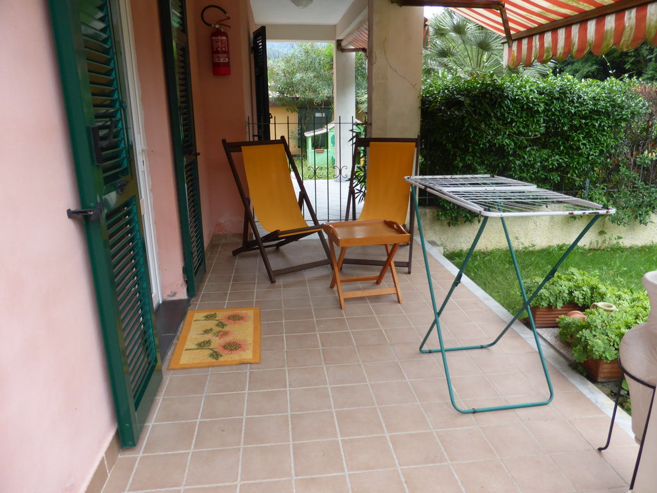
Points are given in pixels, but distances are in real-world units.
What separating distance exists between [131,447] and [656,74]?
17165 millimetres

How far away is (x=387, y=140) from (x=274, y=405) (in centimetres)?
289

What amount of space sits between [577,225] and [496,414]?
4.40m

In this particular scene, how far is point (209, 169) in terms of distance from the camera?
5.12m

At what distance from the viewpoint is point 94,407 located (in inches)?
74.0

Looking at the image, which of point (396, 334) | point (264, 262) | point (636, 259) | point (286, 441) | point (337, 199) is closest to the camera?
point (286, 441)

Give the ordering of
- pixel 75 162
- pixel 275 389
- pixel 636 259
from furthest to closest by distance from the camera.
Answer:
pixel 636 259, pixel 275 389, pixel 75 162

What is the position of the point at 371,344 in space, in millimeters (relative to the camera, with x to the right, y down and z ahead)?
(262, 601, 3064)

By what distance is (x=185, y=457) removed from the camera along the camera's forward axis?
6.80 ft

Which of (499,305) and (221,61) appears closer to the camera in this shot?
(499,305)

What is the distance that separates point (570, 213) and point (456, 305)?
1.83 m

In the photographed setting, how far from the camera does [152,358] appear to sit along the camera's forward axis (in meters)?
2.46

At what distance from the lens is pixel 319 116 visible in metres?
21.0

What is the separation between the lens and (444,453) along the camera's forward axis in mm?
2092

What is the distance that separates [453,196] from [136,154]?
6.94 feet

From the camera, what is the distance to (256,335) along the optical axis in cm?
318

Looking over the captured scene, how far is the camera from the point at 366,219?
14.2ft

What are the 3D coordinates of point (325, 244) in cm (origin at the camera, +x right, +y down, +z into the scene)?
(-3, -2, 453)

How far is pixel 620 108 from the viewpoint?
561cm

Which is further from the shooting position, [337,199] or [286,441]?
[337,199]

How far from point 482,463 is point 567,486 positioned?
31cm

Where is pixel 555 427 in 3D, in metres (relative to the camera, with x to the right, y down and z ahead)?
(1.03, 0.82, 2.25)

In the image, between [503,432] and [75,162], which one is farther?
[503,432]
